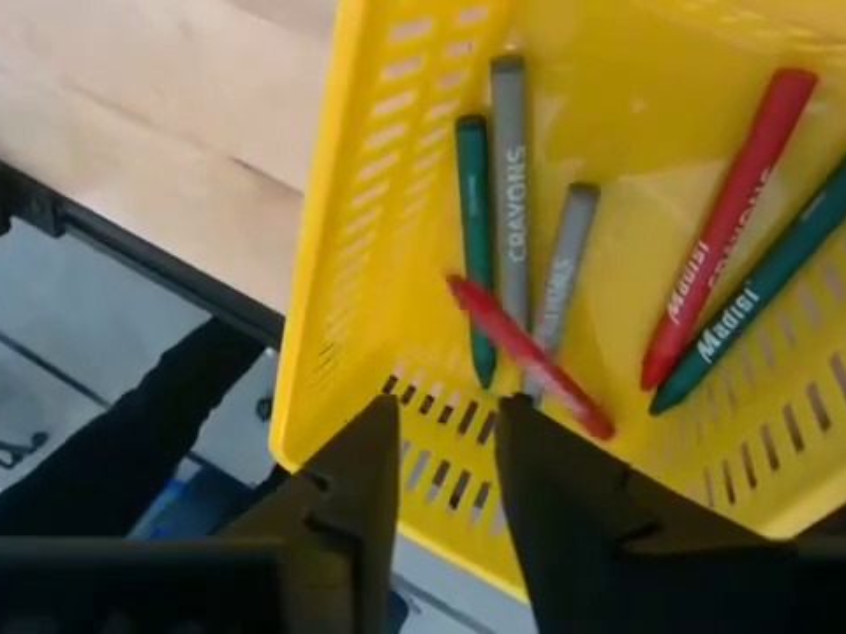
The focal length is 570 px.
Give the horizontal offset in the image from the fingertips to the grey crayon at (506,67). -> right: 14 mm
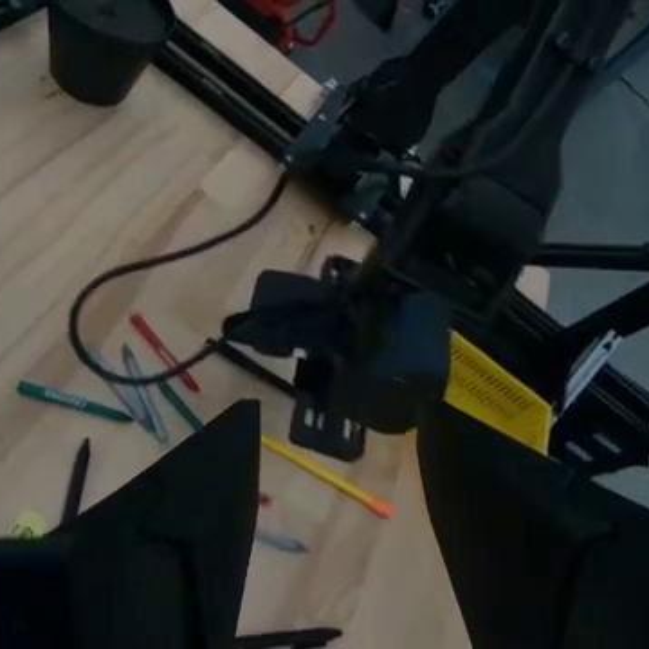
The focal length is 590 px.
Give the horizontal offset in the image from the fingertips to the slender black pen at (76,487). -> left: 168 mm
